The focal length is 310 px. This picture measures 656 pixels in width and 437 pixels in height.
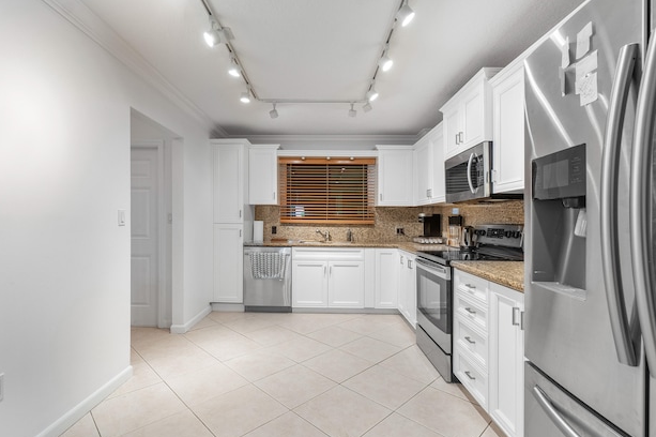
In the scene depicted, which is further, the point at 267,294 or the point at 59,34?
the point at 267,294

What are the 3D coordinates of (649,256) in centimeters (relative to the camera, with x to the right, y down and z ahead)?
(63, 7, 60)

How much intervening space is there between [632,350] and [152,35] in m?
2.84

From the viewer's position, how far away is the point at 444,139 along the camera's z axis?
3.03 meters

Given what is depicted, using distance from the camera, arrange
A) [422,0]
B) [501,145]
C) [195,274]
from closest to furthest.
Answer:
[422,0]
[501,145]
[195,274]

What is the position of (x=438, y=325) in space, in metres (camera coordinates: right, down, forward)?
(0.89, 0.86, 2.49)

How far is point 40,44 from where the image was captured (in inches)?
65.4

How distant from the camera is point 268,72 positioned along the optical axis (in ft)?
8.67

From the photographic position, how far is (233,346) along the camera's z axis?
3.02m

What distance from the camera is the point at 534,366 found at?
105 cm

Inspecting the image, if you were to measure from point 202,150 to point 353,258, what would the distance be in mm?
2360

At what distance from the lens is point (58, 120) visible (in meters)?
1.79

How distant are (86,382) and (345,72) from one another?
9.57 feet

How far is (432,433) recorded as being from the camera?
1793 millimetres

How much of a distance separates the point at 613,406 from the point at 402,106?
3152 mm

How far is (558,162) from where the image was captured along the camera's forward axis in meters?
0.91

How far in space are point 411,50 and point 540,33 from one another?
0.85 metres

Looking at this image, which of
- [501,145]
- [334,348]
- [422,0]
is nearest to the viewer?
[422,0]

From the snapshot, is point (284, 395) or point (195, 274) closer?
point (284, 395)

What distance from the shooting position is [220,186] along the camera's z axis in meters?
4.10

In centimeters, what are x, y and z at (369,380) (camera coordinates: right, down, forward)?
(32, 125, 237)

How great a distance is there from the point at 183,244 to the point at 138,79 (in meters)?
1.67

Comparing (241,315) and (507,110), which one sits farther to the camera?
(241,315)
